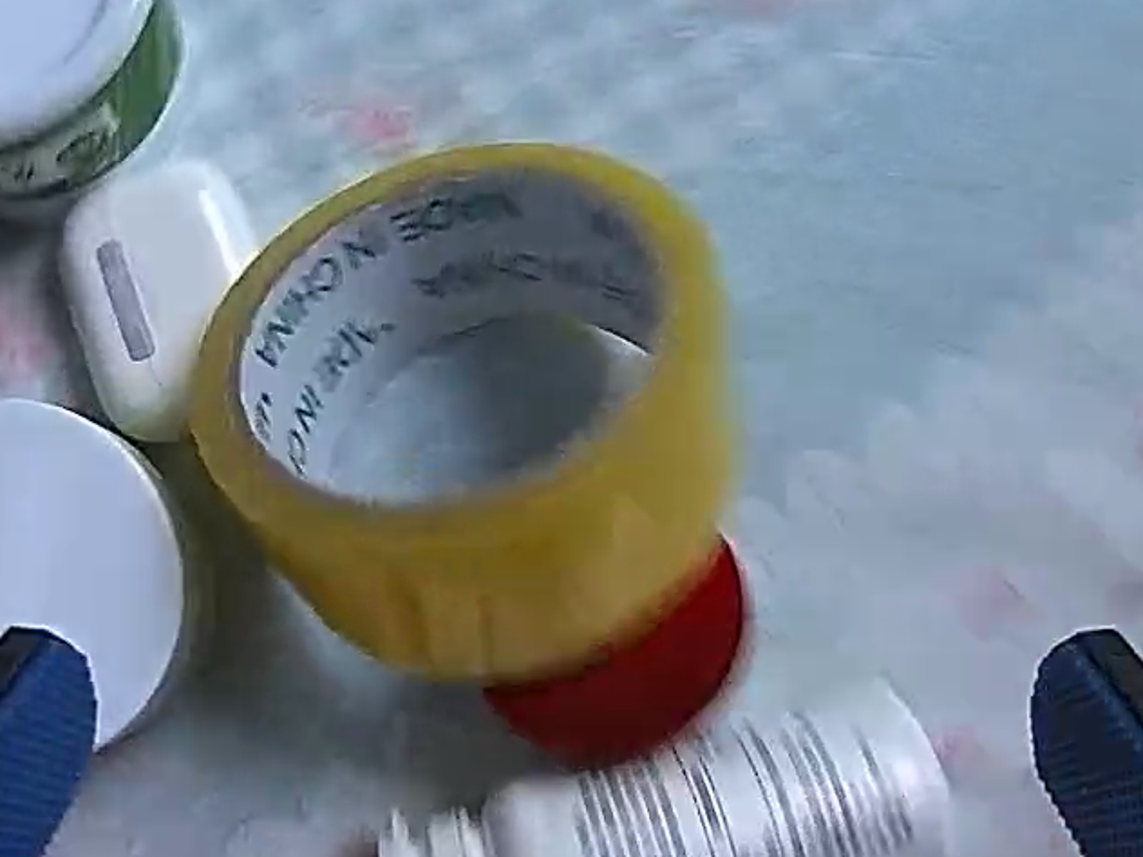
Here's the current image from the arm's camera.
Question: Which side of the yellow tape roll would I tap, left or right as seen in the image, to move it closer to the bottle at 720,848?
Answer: left

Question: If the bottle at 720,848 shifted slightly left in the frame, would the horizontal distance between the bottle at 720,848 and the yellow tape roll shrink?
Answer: yes

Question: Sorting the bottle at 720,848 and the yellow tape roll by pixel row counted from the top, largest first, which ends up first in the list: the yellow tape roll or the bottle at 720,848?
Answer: the bottle

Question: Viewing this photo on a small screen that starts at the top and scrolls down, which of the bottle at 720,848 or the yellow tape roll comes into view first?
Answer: the yellow tape roll

